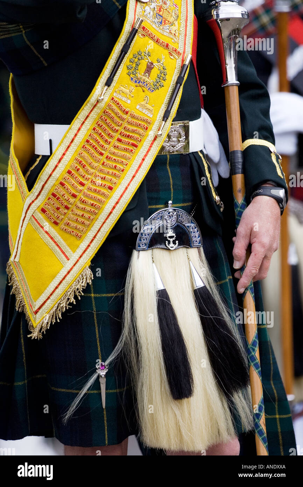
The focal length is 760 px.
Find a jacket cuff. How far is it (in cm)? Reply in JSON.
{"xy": [261, 165], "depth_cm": 148.6}
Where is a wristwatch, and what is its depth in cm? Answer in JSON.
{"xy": [272, 193], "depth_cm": 145.7}
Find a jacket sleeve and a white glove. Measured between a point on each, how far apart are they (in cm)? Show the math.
Jacket sleeve: at (249, 112), depth ≈ 154.2 cm
White glove: at (214, 150), depth ≈ 155.7 cm
Offset across the image ≈ 10.3 cm
Depth offset = 155.7 - 154.2 = 1.5 cm
Straight-line distance = √(offset across the image² + depth offset²) = √(10.3² + 1.5²) = 10.4 cm
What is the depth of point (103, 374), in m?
1.382
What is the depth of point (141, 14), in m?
1.374
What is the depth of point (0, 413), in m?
1.479
